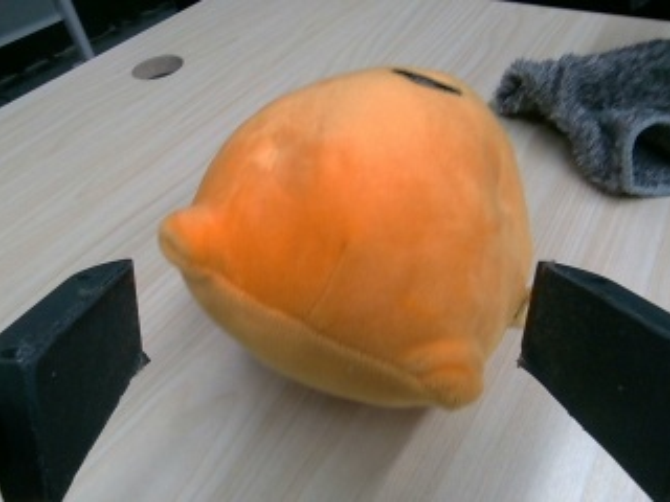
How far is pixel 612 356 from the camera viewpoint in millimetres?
81

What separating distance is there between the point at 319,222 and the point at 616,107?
23.9cm

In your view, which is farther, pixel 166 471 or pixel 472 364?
pixel 166 471

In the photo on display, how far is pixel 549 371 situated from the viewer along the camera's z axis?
9.7cm

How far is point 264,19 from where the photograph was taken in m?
0.468

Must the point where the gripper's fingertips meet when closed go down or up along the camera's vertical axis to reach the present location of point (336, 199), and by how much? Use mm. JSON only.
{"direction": "up", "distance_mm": 19}

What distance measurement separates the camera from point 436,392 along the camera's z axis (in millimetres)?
127

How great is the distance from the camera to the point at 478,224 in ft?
0.421

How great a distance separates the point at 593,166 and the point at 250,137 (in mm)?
228

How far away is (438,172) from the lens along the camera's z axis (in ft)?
0.407

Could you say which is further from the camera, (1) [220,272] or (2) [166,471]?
(2) [166,471]

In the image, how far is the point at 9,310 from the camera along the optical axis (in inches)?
9.00

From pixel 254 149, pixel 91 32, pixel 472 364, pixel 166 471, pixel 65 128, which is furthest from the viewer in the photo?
pixel 91 32

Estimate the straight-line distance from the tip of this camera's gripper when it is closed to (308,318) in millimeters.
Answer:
14

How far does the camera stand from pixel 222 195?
0.356 ft

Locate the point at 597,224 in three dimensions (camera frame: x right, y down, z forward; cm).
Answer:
(13.8, -1.4, 25.4)

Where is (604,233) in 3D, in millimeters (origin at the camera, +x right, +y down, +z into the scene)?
(139, -9, 249)

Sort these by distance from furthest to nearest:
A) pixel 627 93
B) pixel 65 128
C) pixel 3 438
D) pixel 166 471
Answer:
pixel 65 128 → pixel 627 93 → pixel 166 471 → pixel 3 438

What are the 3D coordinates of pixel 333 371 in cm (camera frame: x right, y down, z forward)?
(-0.1, 3.4, 13.0)

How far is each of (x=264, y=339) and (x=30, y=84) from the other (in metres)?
2.211

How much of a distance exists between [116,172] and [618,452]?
31.6 cm

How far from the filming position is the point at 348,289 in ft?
0.383

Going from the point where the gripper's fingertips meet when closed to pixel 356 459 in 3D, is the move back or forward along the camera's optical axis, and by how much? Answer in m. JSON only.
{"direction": "forward", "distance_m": 0.063}

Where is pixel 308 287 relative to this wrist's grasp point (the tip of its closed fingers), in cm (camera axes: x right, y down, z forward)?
(-0.6, 0.3, 0.4)

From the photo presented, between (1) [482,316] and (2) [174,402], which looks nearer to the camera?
(1) [482,316]

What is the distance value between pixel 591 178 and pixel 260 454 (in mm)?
234

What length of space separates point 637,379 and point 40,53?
92.32 inches
